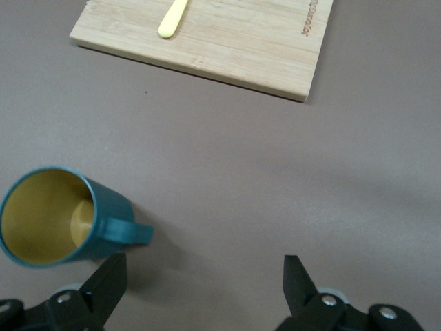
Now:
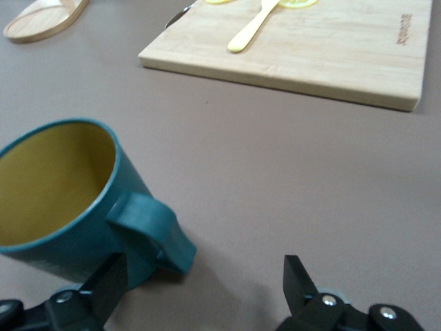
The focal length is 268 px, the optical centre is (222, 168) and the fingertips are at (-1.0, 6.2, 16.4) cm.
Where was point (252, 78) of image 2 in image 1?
[183, 68]
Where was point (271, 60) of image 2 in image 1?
[198, 49]
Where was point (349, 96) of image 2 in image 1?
[260, 88]
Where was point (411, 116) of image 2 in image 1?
[303, 106]
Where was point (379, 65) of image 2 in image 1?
[285, 58]
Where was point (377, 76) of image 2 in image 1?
[281, 72]
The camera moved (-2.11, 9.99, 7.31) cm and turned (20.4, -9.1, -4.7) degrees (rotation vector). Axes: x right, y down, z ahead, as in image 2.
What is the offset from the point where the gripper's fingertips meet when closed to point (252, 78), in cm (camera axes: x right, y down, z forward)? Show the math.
In image 1: (183, 68)
Lens distortion: small
With the camera's turn undone = (183, 68) rotated by (-20.4, 9.1, 4.7) degrees = (231, 167)
Shift in y = 167 - 78 = 89 px
Pixels from centre = 167 - 168 = -1 px
Depth = (focal length × move down - pixels from centre × move ahead) / shift = (268 × 9.99 - (-1) × 7.31) / 89 = (2677.32 - (-7.31)) / 89 = 2684.63 / 89 = 30.2 cm
Right of the camera = (x - centre x) × depth / focal length = (252 - 222) × 30.2 / 268 = 3.4 cm
Down from the camera = (y - centre y) × depth / focal length = (78 - 168) × 30.2 / 268 = -10.1 cm
Offset = (right, down, depth) - fingertips = (3.4, -10.1, 30.2) - (-1.0, 6.2, 16.4) = (4.4, -16.3, 13.8) cm
Would closing now pinch that exact spot? no
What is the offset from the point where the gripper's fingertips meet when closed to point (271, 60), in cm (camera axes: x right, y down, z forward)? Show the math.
In image 1: (198, 49)
Lens distortion: small
With the camera's turn undone = (198, 49) rotated by (-20.4, 9.1, 4.7) degrees = (247, 152)
Shift in y = 152 - 60 = 92 px
Pixels from centre = 152 - 168 = -16 px
Depth = (focal length × move down - pixels from centre × move ahead) / shift = (268 × 9.99 - (-16) × 7.31) / 92 = (2677.32 - (-116.96)) / 92 = 2794.28 / 92 = 30.4 cm
Right of the camera = (x - centre x) × depth / focal length = (271 - 222) × 30.4 / 268 = 5.6 cm
Down from the camera = (y - centre y) × depth / focal length = (60 - 168) × 30.4 / 268 = -12.3 cm
Offset = (right, down, depth) - fingertips = (5.6, -12.3, 30.4) - (-1.0, 6.2, 16.4) = (6.6, -18.5, 14.0) cm
Would closing now pinch that exact spot? no
